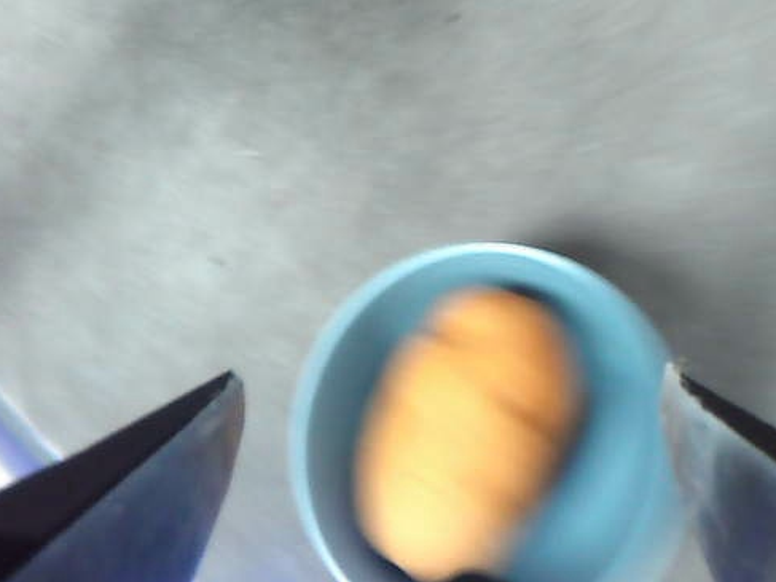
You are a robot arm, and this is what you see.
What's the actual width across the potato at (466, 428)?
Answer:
6.9 cm
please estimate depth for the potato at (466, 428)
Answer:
21.5 cm
